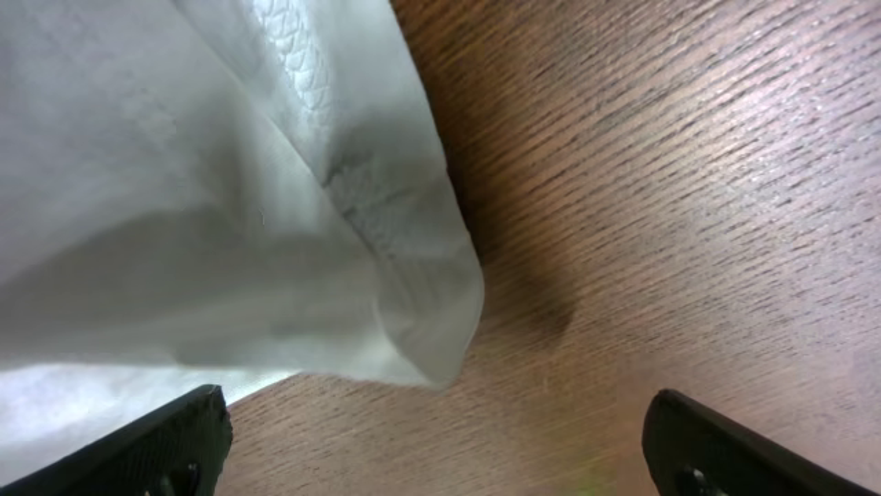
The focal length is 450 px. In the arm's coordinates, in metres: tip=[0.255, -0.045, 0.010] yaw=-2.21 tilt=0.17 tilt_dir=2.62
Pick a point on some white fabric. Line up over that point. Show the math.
White fabric: pixel (237, 252)
Spot straight below the gripper: (434, 339)
Error right in the image: about -0.043 m
Error up in the image: about 0.026 m
Image right, in the arm's axes = (cos(yaw), sin(yaw)) = (cos(-2.21), sin(-2.21)) = (-0.597, -0.803)
Image up, in the arm's axes = (-sin(yaw), cos(yaw)) = (0.803, -0.597)
Move = error right * image right + error up * image up = -0.043 * (-0.597, -0.803) + 0.026 * (0.803, -0.597) = (0.047, 0.019) m
New position = tip + move = (0.255, -0.045) + (0.047, 0.019) = (0.302, -0.026) m
Length of the move = sqrt(0.047^2 + 0.019^2) = 0.051 m
Lined up before moving (within 0.02 m)? 0.051 >= 0.02, so no
